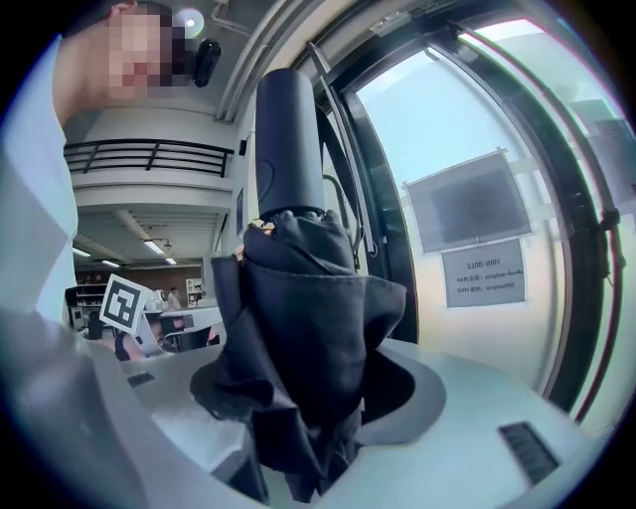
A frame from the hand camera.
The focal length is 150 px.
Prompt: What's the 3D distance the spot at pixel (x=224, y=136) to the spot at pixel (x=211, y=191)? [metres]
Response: 1.46 meters

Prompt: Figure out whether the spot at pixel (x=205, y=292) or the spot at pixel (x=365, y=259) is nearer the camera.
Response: the spot at pixel (x=365, y=259)

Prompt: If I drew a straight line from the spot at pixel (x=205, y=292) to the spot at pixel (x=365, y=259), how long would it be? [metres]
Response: 2.03 meters

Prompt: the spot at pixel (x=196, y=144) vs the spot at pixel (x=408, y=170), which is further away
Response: the spot at pixel (x=196, y=144)

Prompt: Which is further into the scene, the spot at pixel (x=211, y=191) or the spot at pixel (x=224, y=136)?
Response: the spot at pixel (x=224, y=136)

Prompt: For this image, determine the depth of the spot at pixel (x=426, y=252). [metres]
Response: 0.51 meters

